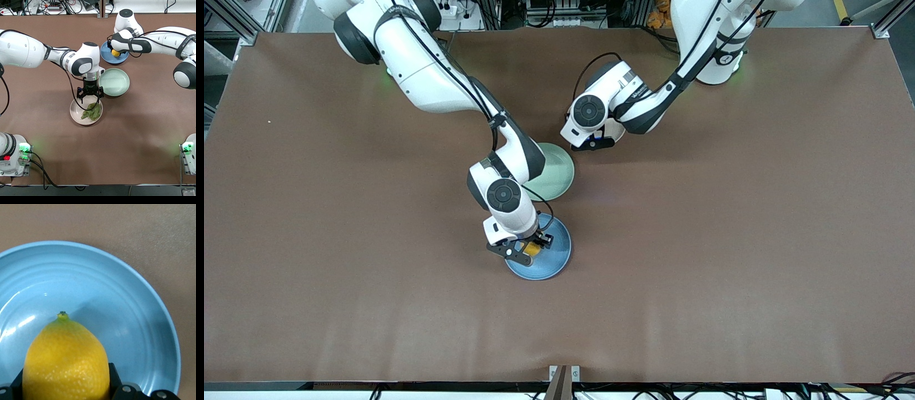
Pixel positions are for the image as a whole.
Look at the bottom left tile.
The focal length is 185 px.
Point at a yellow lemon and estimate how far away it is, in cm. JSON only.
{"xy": [67, 370], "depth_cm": 11.0}
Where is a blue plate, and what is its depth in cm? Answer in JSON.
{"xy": [128, 302], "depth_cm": 15.6}
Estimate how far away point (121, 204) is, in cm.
15.5
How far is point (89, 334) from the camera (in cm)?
13.5
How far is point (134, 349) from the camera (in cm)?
16.2
